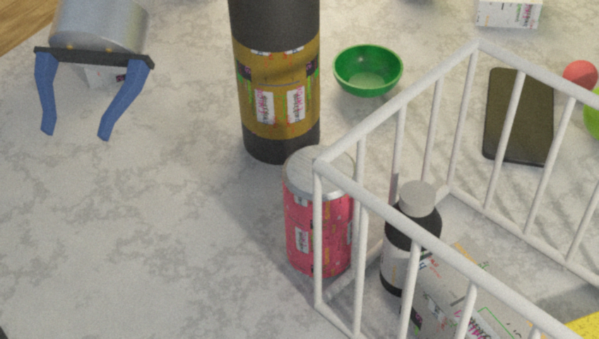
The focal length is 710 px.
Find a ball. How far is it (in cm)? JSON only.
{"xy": [581, 74], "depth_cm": 82.5}
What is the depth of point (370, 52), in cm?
88.0
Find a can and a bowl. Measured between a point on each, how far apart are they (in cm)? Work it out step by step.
Can: pixel (331, 214), depth ≈ 60.9 cm
Bowl: pixel (367, 70), depth ≈ 88.4 cm
Offset across the image ≈ 17.1 cm
Depth offset = 88.4 - 60.9 = 27.5 cm
Total distance = √(offset across the image² + depth offset²) = √(17.1² + 27.5²) = 32.4 cm
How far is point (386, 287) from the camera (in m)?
0.669
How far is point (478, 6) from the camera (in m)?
0.929
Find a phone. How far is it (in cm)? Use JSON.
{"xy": [526, 122], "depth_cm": 81.0}
